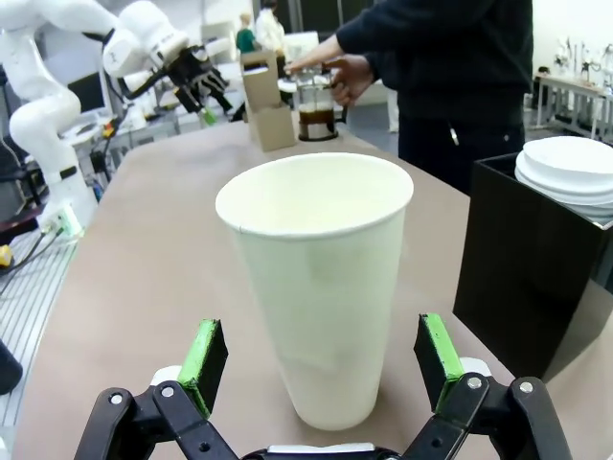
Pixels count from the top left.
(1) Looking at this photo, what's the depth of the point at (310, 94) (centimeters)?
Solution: 77
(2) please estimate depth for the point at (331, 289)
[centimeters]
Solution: 14
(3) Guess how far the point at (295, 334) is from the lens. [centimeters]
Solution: 16
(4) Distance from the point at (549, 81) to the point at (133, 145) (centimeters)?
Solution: 473
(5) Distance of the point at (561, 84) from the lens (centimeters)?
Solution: 325
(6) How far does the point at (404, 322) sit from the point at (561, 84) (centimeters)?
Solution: 475
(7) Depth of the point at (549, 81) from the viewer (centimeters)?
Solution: 343
